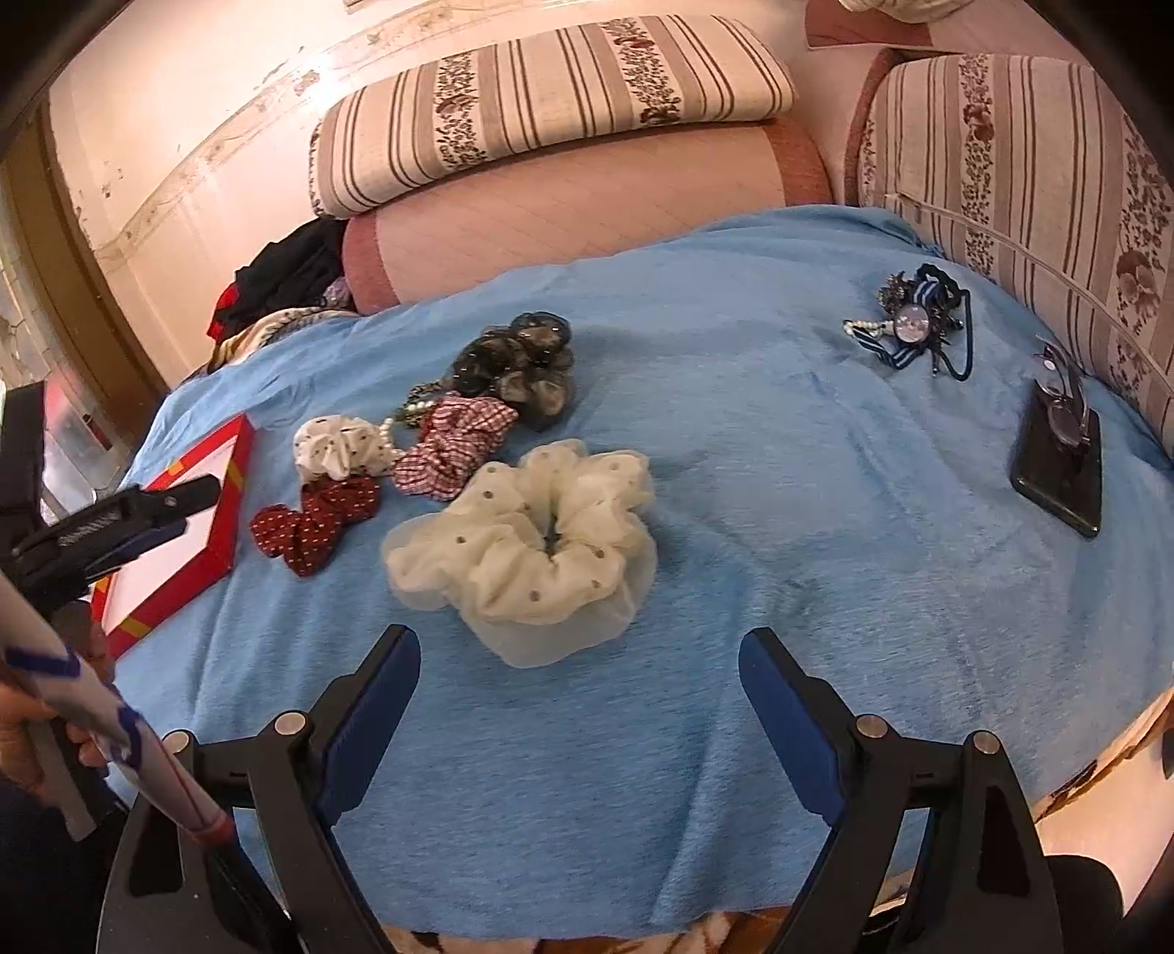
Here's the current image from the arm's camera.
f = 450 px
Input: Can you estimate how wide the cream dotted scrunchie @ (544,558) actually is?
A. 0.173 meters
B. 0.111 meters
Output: B
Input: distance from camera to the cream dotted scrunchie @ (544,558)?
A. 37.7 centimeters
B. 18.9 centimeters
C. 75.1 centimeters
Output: B
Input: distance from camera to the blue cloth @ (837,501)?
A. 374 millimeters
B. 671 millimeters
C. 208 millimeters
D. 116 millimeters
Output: C
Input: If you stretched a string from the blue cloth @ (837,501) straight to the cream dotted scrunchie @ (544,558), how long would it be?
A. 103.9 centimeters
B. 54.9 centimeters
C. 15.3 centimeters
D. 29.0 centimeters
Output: C
